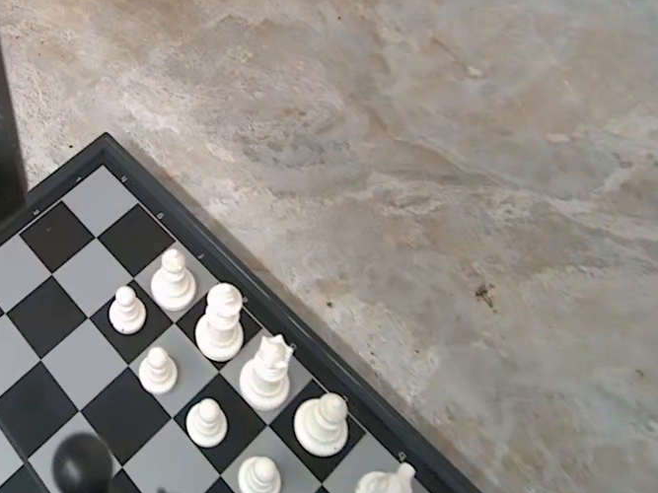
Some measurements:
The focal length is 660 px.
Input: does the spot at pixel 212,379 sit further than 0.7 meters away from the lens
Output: nope
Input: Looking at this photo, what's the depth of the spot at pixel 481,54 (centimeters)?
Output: 42.7 centimeters
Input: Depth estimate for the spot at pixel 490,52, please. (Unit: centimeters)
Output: 42.9 centimeters
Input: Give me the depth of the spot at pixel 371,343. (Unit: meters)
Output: 0.334 meters
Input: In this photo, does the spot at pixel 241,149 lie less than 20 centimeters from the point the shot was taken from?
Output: nope
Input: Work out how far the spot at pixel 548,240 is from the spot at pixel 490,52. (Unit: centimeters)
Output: 11.5 centimeters
